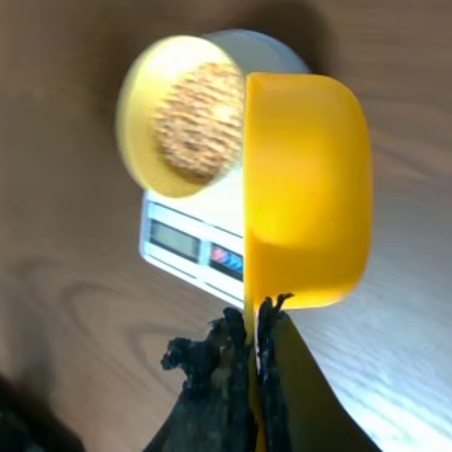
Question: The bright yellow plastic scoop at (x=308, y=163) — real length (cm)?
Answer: 5.7 centimeters.

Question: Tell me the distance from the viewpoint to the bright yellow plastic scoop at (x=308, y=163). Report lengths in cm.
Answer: 11.4 centimeters.

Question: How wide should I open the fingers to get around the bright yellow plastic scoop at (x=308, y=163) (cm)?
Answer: 3.1 centimeters.

